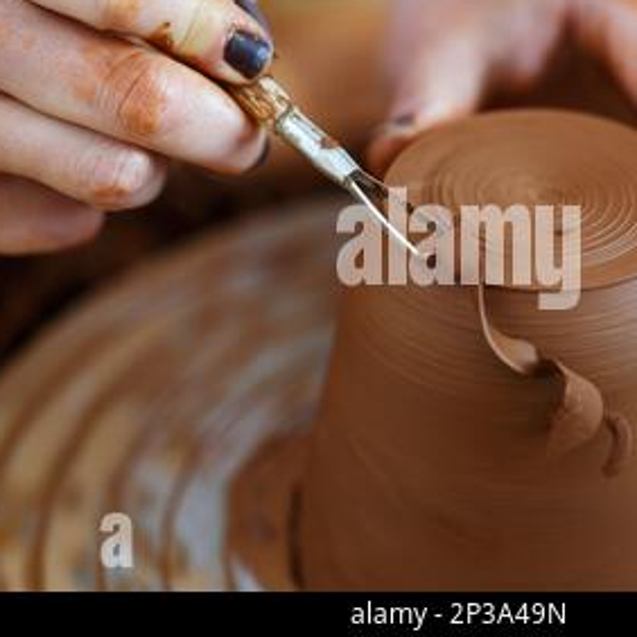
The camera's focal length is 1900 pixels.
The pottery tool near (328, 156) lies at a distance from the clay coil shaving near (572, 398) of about 83 mm.
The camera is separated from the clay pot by 462 mm.
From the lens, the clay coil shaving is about 447 mm away.
